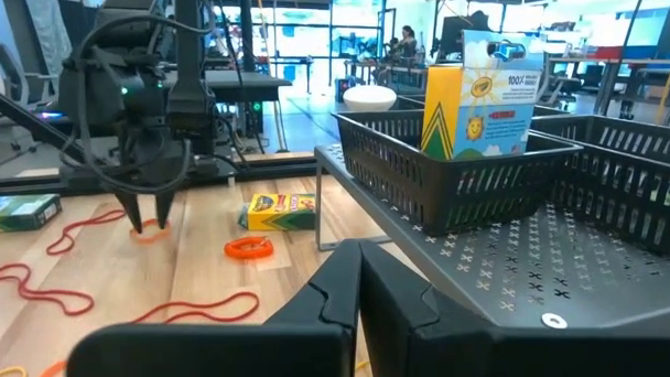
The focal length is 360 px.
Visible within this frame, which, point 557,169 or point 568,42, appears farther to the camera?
point 568,42

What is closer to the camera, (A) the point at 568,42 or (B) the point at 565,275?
(B) the point at 565,275

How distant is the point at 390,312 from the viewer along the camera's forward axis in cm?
7.0

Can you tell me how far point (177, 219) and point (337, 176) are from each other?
311 mm

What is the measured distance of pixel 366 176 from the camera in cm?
28.7

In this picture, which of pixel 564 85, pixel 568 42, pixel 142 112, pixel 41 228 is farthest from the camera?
pixel 564 85

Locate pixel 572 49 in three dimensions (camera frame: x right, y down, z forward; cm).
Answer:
(268.1, -157.3, 404.8)

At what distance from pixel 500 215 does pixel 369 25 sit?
180.01 inches

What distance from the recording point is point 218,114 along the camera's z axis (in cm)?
65.0

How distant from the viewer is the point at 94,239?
472 millimetres

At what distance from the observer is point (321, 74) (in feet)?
14.565

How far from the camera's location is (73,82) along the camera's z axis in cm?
35.0

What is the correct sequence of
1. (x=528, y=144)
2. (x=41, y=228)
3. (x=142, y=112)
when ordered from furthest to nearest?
(x=41, y=228) > (x=142, y=112) > (x=528, y=144)

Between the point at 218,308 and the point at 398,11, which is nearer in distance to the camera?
the point at 218,308

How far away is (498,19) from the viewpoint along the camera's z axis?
427.4cm

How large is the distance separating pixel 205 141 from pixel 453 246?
546 mm

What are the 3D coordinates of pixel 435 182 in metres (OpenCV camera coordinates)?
(0.057, -0.003, 0.204)

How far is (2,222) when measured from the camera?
1.578 feet

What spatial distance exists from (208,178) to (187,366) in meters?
0.668

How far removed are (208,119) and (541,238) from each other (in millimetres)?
549

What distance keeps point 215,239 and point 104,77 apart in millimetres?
234

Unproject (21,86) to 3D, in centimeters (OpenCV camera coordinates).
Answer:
(-308.4, -100.3, 342.8)

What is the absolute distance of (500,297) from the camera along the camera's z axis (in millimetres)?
166
